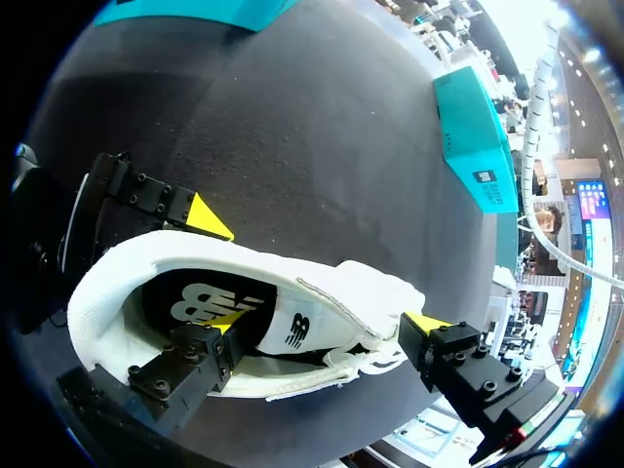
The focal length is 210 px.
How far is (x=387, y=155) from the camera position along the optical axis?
258mm

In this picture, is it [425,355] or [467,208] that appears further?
[467,208]

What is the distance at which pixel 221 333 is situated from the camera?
0.247 ft

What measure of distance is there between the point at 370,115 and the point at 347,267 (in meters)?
0.21

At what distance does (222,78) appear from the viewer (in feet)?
0.45

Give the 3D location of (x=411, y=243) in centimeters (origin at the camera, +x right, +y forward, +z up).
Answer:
(12.8, 28.6, -0.5)

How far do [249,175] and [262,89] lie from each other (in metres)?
0.10

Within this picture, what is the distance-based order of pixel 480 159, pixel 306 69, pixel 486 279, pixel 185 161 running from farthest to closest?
pixel 486 279 > pixel 480 159 > pixel 306 69 > pixel 185 161

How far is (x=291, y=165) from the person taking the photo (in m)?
0.18

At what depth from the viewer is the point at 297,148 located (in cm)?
18.7

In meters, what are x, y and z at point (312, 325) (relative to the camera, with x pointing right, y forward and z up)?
(-0.007, 0.104, -0.046)

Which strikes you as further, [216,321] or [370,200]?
[370,200]

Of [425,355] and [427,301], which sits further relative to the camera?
[427,301]

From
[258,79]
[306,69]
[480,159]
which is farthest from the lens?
[480,159]

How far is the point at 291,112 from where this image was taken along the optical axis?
180 millimetres

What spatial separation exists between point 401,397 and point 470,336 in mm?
386

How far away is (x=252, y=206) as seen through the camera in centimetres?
16.5

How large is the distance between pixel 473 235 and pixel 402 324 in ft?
1.71

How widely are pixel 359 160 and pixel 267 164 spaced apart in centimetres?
11.2

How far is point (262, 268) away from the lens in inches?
3.20

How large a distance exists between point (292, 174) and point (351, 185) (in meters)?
0.07

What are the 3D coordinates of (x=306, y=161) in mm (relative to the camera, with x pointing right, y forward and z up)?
(-19, 192, 78)

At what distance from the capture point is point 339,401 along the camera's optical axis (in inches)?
8.66
